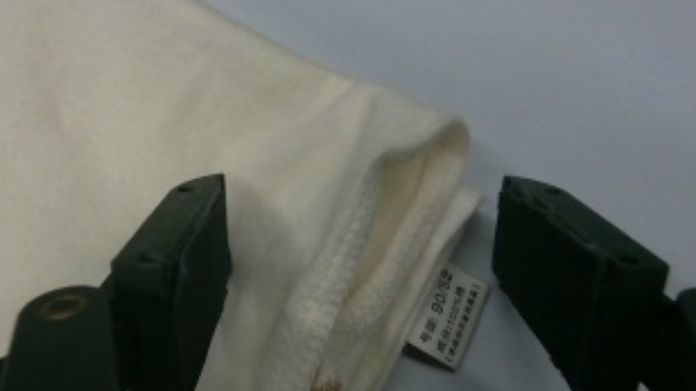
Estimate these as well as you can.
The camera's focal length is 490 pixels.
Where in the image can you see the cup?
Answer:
I can't find the cup in this picture.
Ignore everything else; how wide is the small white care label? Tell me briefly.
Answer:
roughly 12 millimetres
